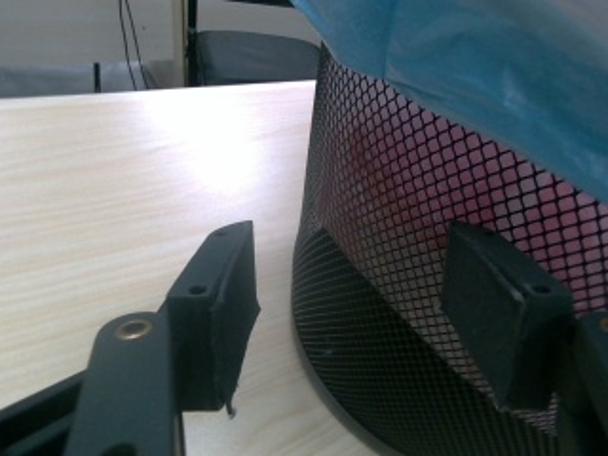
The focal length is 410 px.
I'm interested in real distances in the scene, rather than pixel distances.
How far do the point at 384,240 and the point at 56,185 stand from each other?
26.3cm

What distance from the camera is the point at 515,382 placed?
7.5 centimetres

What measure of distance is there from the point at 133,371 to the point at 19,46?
1.60 m

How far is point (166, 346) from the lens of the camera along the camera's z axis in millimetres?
66

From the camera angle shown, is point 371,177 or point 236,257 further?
point 371,177

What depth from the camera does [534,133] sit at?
84mm

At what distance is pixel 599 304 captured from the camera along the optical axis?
0.316 feet

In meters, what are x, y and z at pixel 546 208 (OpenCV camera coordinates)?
(0.056, -0.005, 0.093)

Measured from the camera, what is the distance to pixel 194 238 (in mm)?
286

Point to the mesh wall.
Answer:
[441,181]

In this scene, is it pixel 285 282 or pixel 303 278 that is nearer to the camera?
pixel 303 278

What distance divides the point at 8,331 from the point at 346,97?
0.686ft

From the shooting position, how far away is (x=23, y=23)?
4.100 ft

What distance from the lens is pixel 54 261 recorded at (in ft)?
0.83

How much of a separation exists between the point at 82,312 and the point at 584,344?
23.8cm

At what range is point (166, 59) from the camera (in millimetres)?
1464

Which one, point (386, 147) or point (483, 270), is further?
point (386, 147)

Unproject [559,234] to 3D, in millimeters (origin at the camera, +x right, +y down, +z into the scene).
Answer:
(59, 2, 94)
